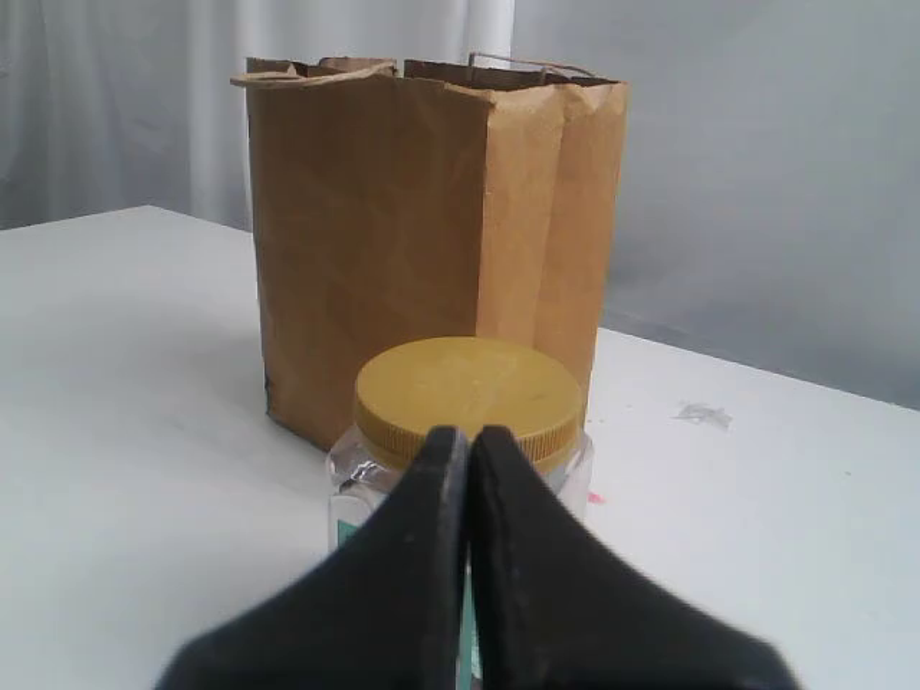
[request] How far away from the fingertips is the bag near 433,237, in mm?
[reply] My estimate: 282 millimetres.
